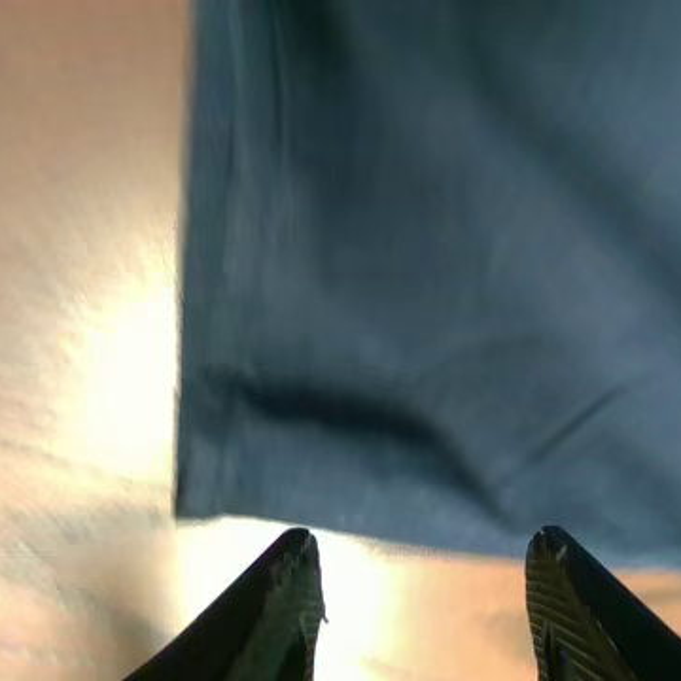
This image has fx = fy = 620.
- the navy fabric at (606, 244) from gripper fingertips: 15 cm
